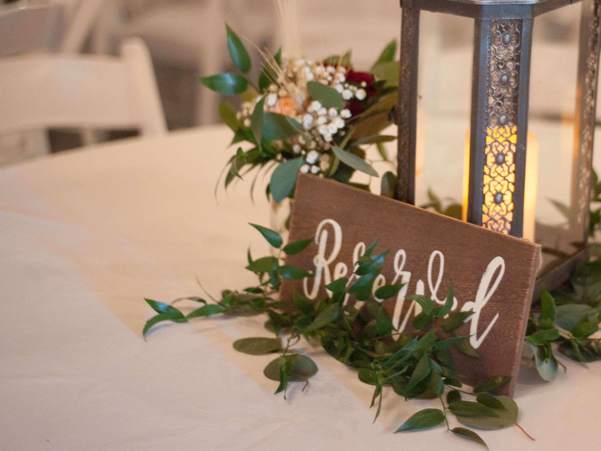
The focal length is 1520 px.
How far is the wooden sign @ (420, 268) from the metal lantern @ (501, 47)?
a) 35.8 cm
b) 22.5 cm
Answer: b
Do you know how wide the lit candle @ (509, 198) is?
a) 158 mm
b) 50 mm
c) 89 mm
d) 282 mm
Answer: c
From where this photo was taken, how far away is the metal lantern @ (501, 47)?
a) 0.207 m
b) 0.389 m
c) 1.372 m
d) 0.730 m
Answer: c
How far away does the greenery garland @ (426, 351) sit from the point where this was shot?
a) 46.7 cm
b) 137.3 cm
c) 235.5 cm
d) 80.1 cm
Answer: b
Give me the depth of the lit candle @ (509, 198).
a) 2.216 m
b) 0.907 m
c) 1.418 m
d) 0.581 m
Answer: c
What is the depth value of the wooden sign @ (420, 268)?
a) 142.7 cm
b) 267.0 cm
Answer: a
